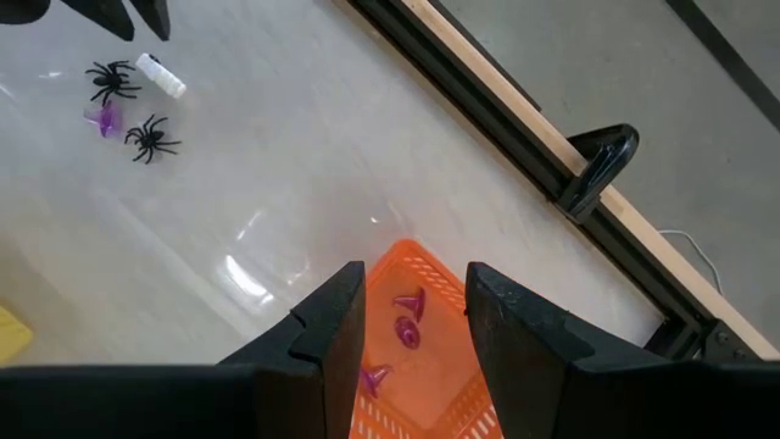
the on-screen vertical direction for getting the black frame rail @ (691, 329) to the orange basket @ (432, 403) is down
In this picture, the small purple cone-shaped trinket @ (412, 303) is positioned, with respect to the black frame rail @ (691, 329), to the left.
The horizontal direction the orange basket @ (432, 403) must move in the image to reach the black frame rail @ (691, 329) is right.
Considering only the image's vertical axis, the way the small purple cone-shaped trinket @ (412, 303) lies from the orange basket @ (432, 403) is up.
